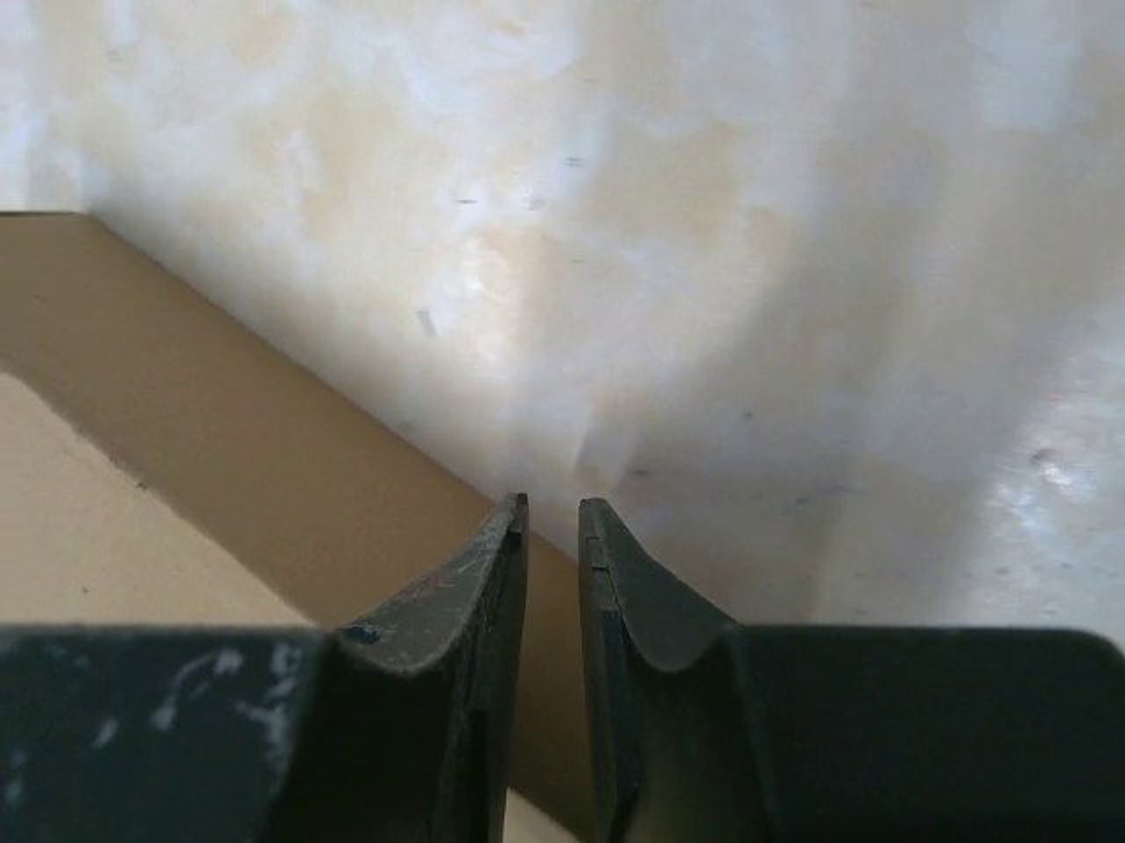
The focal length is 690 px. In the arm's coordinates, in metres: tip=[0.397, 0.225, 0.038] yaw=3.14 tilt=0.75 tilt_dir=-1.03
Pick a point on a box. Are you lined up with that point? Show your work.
Box: at (194, 482)
Going straight down, the gripper lands at: (584, 490)
Error right in the image ≈ -0.069 m
Error up in the image ≈ 0.008 m
Image right, in the arm's axes = (cos(yaw), sin(yaw)) = (cos(3.14), sin(3.14)) = (-1.000, 0.002)
Image up, in the arm's axes = (-sin(yaw), cos(yaw)) = (-0.002, -1.000)
Move = error right * image right + error up * image up = -0.069 * (-1.000, 0.002) + 0.008 * (-0.002, -1.000) = (0.069, -0.008) m
New position = tip + move = (0.397, 0.225) + (0.069, -0.008) = (0.466, 0.217) m
Distance to move = sqrt(0.069^2 + (-0.008)^2) = 0.069 m
Lined up (within 0.02 m)? 0.069 >= 0.02, so no
